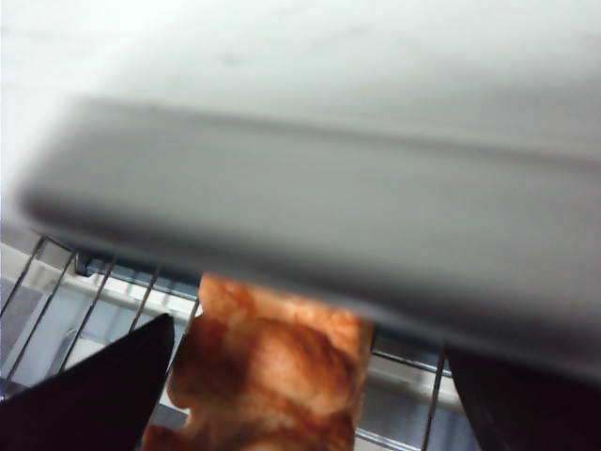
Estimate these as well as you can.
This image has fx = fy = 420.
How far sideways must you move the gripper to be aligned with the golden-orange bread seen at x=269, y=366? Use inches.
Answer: left by 0.4 inches
